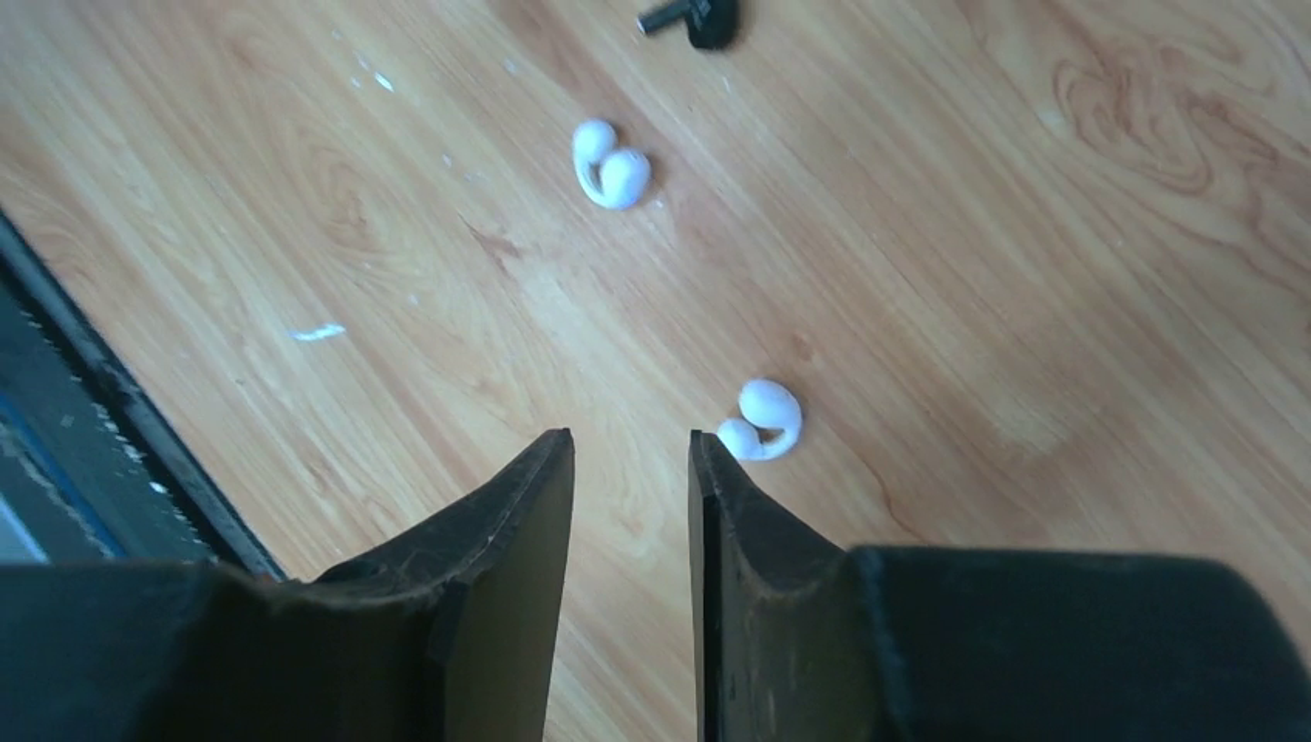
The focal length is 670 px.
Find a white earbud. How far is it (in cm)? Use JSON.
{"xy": [612, 169], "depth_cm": 20.1}
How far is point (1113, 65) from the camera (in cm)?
16.3
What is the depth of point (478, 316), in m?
0.247
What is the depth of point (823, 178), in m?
0.193
